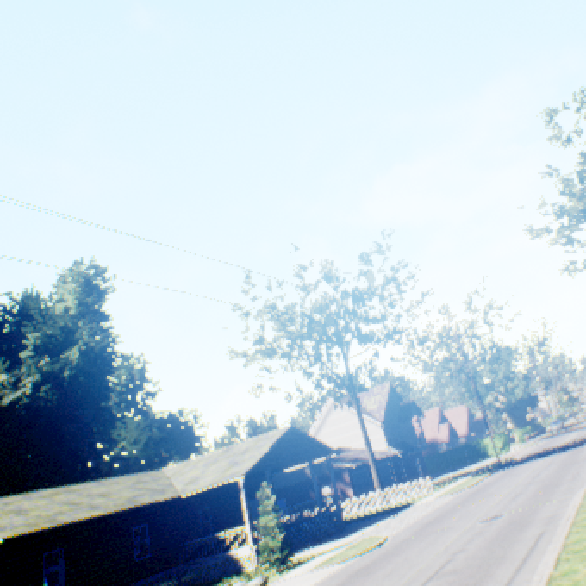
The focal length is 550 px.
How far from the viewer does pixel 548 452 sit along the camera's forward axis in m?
45.8

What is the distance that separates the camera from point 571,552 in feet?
41.7

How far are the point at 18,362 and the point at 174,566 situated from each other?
2628 centimetres

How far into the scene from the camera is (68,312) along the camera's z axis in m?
50.9

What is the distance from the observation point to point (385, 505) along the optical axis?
44.6 meters

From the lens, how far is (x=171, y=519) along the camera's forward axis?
34398 mm

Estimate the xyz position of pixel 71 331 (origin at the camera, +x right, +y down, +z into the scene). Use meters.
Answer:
(-18.39, 2.86, 51.61)

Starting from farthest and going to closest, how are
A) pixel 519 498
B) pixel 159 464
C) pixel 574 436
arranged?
pixel 159 464, pixel 574 436, pixel 519 498

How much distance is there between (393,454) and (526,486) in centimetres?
3204

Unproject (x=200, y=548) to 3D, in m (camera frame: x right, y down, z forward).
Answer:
(-4.89, 14.50, 35.46)

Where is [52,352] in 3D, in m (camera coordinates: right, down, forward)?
(-19.80, 4.56, 51.61)

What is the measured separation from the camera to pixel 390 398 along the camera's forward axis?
220 ft

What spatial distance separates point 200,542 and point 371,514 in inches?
484

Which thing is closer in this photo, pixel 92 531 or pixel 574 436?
pixel 92 531

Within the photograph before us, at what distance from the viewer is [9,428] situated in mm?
46652

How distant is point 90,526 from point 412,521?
15.7 meters

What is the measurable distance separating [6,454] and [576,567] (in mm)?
48688

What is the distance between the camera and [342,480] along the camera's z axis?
174ft

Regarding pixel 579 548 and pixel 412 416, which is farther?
pixel 412 416

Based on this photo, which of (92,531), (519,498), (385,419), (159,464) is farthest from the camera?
(159,464)

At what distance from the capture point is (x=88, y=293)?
52383 mm

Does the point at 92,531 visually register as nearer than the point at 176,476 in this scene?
Yes

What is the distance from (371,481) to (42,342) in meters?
32.5
